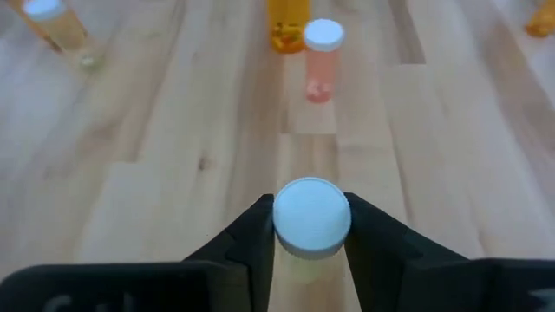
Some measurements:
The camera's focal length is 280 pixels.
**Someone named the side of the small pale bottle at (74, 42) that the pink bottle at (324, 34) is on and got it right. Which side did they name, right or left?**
Right

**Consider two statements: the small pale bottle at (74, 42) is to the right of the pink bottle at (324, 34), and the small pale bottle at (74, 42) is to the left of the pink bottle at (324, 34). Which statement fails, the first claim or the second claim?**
The first claim

